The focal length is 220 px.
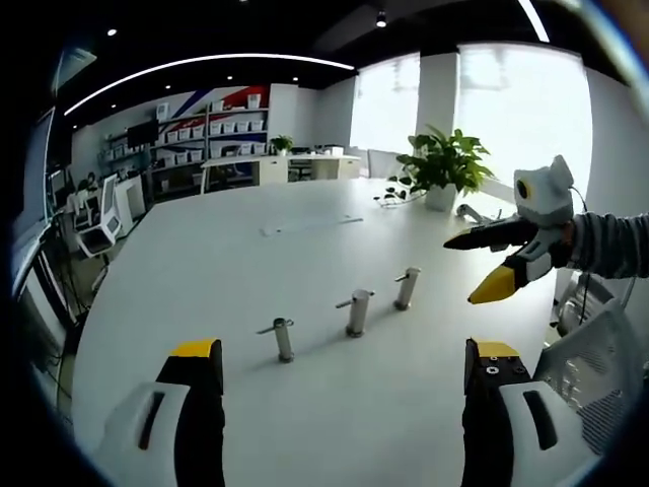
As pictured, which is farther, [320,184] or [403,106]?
[403,106]

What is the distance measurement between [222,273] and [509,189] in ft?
8.365

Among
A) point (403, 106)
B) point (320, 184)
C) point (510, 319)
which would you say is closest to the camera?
point (510, 319)

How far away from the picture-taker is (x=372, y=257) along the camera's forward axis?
1.465 feet

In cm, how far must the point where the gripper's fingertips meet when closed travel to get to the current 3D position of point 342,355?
13.7

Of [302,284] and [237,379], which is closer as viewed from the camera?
[237,379]

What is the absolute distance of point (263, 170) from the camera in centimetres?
263.3

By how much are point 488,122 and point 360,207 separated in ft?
7.824

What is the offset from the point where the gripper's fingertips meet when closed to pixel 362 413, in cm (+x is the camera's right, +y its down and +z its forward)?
(2.0, 10.6, 5.1)

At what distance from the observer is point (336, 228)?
56.6cm

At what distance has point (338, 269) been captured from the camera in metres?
0.399

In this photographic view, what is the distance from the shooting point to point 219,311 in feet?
0.890

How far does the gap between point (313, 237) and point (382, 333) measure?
30.1 cm

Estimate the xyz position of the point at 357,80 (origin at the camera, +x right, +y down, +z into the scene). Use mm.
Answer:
(400, -3532, 3524)

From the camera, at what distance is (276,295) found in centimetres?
32.0

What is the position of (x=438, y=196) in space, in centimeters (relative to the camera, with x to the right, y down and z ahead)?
(41.1, -21.2, 79.9)

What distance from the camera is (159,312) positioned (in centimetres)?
24.0

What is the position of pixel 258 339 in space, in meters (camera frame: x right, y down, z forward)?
(-0.102, 0.116, 0.241)

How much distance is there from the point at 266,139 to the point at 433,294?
5.321m

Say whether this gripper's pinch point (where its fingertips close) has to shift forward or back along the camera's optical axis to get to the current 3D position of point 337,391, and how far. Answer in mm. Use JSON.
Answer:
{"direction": "forward", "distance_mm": 74}

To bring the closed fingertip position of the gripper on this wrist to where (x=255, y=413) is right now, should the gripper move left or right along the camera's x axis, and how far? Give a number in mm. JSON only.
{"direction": "left", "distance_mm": 86}

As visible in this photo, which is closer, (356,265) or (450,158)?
(356,265)

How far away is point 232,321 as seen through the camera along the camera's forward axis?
0.261 meters

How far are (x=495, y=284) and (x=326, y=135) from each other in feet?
18.202

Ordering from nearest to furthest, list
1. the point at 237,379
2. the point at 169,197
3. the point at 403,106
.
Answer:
the point at 237,379, the point at 403,106, the point at 169,197

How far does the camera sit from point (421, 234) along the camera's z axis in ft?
1.888

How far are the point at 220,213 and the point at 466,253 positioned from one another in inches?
29.80
